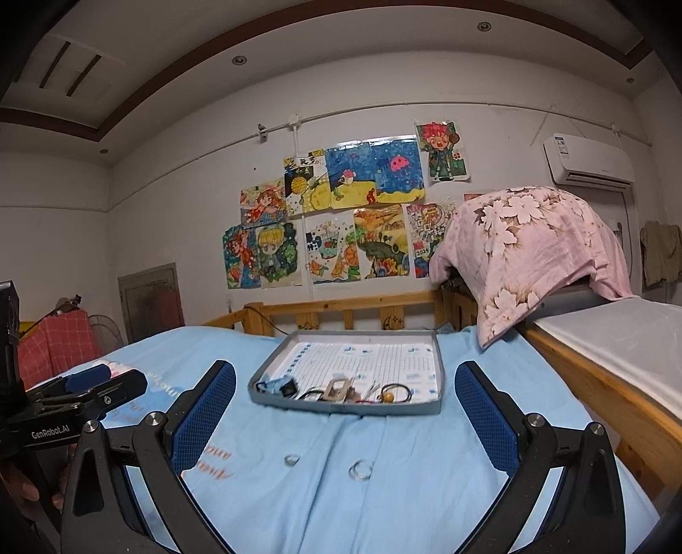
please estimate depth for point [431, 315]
~1.269 metres
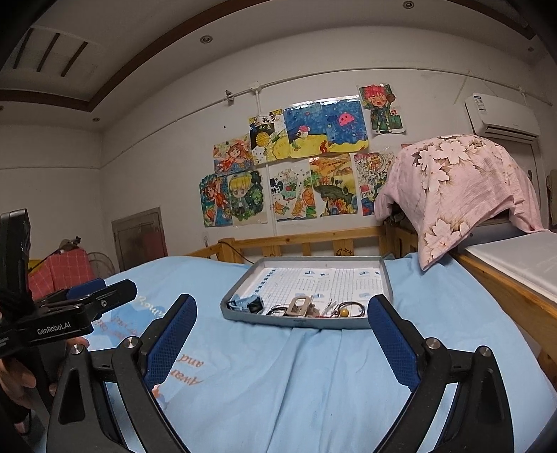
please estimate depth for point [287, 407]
~0.187 metres
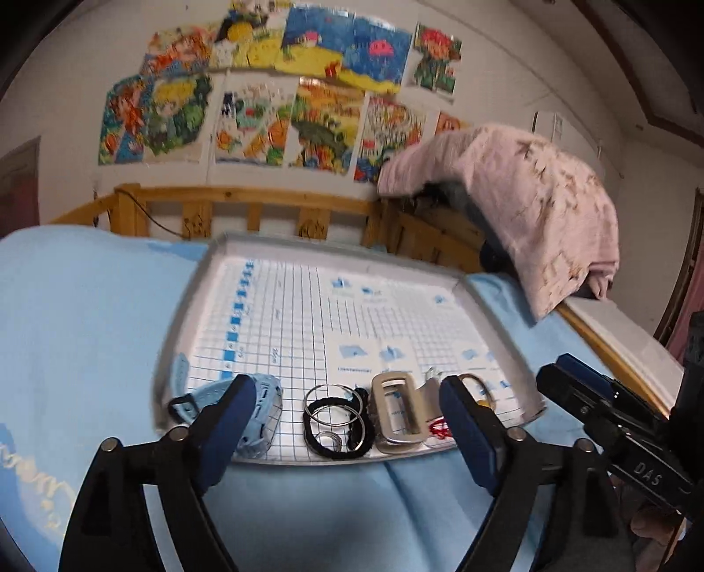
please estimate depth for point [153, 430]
~0.139 metres
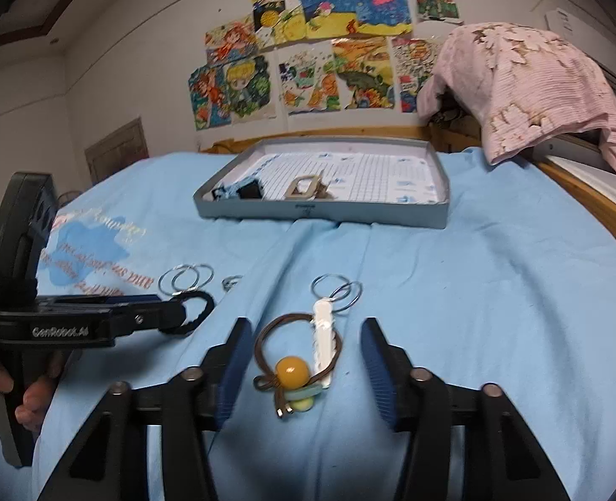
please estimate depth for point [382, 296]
~0.170 metres
